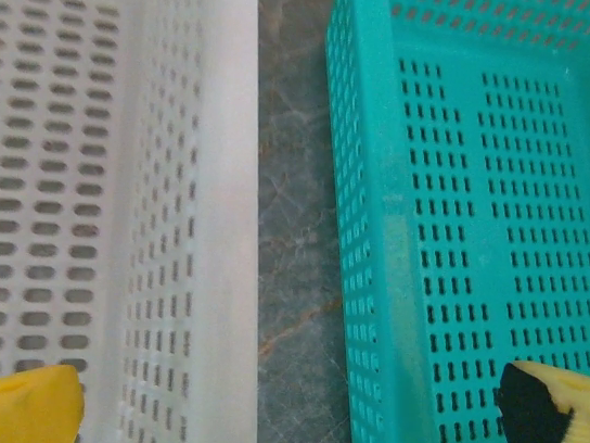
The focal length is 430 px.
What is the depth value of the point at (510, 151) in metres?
It's about 0.276 meters away.
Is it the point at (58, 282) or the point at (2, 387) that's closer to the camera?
The point at (2, 387) is nearer.
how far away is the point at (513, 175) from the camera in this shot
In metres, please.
The camera is 0.272 meters from the point at (513, 175).
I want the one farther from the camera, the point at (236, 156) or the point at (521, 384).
It's the point at (236, 156).
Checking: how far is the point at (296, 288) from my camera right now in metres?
Approximately 0.214 meters.
